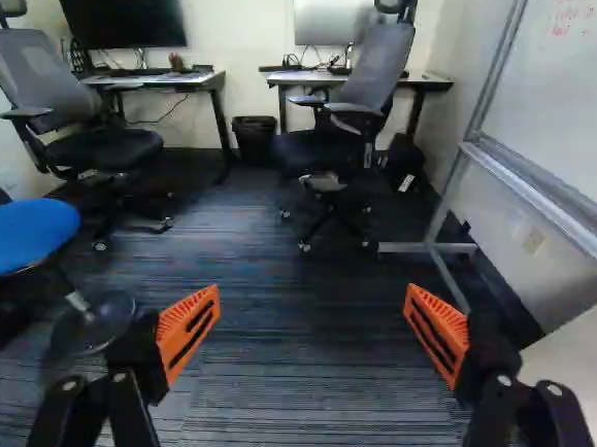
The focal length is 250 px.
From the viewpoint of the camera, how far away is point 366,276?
1.261m

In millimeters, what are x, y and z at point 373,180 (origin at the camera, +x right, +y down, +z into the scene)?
(651, -369, 2116)

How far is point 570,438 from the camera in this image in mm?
72

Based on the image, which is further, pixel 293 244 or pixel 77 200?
pixel 77 200

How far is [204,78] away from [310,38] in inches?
31.77

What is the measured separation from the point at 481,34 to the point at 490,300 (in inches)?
57.42

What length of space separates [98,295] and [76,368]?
1.210ft

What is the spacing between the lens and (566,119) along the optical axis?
1.923 ft

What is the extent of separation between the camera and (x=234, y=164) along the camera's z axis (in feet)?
7.903

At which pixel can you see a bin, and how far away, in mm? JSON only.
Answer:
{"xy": [255, 138], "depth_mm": 2179}

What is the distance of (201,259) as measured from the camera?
1395 mm

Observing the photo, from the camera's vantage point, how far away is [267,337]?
1.015m

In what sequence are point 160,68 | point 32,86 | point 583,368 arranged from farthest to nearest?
point 160,68, point 32,86, point 583,368

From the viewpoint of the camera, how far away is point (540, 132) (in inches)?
25.97

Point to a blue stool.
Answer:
(21, 235)

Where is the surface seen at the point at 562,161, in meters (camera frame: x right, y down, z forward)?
(0.673, -0.160, 0.594)

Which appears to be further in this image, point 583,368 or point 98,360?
point 98,360

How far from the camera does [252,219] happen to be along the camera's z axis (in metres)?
1.689

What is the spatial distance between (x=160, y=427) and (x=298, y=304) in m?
0.651
